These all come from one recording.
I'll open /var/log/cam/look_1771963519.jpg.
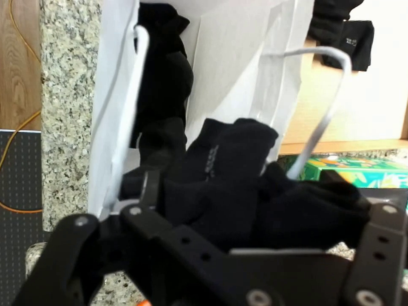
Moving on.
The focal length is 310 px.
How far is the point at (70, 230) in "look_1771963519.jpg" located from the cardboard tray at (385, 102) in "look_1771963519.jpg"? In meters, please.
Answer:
0.683 metres
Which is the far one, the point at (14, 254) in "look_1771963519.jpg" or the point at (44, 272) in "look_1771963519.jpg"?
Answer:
The point at (14, 254) in "look_1771963519.jpg"
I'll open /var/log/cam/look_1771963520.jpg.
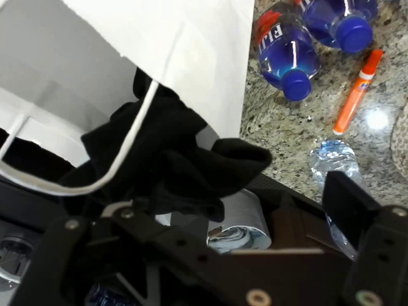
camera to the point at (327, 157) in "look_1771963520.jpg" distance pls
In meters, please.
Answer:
0.490 metres
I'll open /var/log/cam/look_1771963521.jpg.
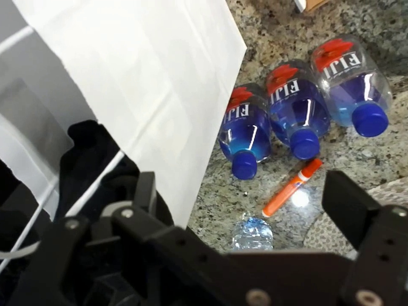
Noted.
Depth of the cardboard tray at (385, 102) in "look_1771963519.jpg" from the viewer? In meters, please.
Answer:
0.639 metres
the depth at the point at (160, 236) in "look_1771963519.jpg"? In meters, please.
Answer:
0.094 metres
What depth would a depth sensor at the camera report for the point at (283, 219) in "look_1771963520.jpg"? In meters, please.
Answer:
2.086 metres
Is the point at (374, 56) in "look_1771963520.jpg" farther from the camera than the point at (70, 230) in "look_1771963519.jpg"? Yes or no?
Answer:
Yes
